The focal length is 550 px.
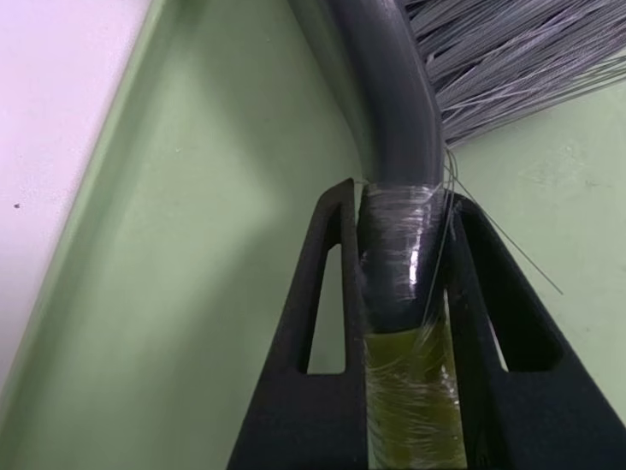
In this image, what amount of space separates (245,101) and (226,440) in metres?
0.091

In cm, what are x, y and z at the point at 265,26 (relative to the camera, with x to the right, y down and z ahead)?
(-1.3, -5.8, 15.3)

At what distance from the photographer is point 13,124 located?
5.98 inches

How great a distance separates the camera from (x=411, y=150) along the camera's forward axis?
119 millimetres

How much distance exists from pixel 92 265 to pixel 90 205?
16mm

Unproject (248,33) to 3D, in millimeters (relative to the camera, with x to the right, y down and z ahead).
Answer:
(-18, -56, 153)

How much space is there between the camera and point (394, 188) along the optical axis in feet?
0.392

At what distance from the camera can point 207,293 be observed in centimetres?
15.0

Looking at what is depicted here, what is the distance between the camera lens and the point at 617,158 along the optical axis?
154mm

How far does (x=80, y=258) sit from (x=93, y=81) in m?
0.048

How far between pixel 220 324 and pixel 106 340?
0.097ft

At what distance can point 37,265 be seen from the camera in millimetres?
149

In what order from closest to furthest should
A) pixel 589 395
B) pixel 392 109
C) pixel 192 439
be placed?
pixel 589 395
pixel 392 109
pixel 192 439

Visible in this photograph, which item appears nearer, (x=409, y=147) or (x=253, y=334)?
(x=409, y=147)

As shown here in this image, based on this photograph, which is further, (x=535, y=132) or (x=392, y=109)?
(x=535, y=132)

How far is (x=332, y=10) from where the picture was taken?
11.6cm

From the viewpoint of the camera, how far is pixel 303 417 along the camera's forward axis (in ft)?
0.255

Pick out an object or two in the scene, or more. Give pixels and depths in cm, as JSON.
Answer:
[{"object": "green handle", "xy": [414, 402], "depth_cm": 11.7}]
